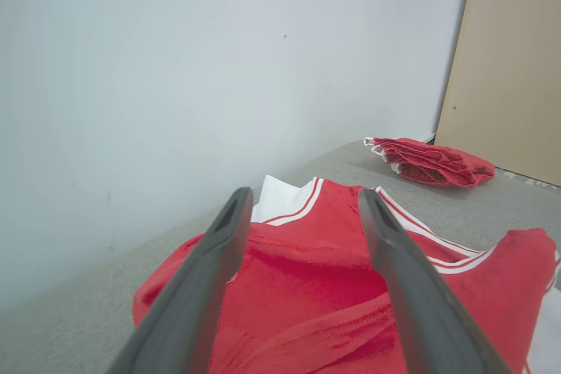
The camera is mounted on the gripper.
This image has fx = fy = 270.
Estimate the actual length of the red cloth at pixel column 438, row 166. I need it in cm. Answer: 18.1
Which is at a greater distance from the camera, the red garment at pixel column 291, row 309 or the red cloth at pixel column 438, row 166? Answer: red cloth
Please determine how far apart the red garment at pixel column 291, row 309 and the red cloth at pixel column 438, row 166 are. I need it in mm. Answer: 274
